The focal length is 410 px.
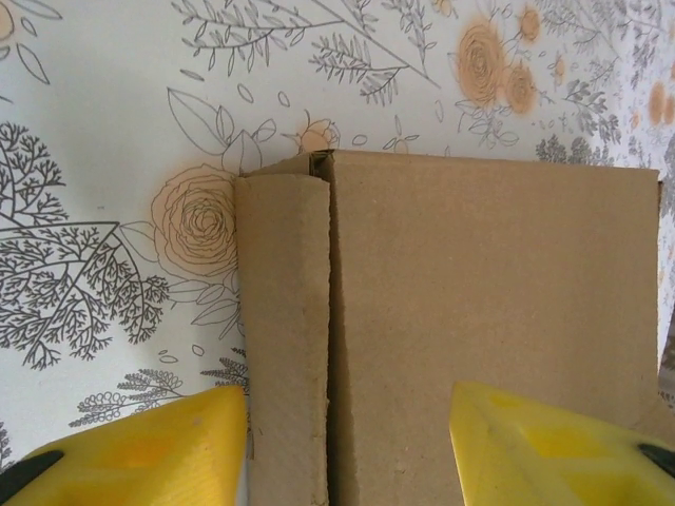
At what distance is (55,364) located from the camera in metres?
0.122

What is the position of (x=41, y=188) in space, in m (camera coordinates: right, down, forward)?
(-0.084, -0.018, 0.114)

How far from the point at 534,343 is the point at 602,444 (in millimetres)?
125

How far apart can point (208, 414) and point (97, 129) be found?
93 mm

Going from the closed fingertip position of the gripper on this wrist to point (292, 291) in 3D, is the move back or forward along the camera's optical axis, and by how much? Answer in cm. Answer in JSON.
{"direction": "forward", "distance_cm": 2.4}

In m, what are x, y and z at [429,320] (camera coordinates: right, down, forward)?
(0.030, 0.023, 0.138)

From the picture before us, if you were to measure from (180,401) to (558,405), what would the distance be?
185 mm

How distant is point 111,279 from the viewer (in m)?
0.128

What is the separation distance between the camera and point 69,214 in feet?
0.391

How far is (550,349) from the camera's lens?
7.45 inches

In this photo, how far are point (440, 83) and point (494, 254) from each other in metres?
0.099

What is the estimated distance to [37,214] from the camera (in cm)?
11.5

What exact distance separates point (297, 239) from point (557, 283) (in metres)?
0.138

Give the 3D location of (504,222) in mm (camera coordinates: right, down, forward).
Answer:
(65, -12, 162)

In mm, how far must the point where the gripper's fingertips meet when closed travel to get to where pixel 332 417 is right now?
35

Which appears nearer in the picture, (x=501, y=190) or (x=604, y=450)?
(x=604, y=450)

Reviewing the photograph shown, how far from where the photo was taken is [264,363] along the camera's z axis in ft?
0.468

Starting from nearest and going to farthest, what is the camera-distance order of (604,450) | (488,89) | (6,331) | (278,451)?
(604,450) → (6,331) → (278,451) → (488,89)

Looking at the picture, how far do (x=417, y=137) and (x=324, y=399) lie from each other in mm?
135

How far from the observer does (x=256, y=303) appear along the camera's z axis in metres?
0.142

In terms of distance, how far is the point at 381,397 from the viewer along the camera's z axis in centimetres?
12.7

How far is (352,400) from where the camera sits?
0.395 ft

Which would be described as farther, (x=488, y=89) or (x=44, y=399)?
(x=488, y=89)

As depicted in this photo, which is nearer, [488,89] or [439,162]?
[439,162]

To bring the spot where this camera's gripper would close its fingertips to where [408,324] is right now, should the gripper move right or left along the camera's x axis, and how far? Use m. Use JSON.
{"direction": "right", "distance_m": 0.020}

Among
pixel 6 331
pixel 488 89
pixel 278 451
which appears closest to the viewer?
pixel 6 331

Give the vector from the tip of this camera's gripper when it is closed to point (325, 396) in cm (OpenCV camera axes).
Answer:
(-0.6, 0.8, 2.6)
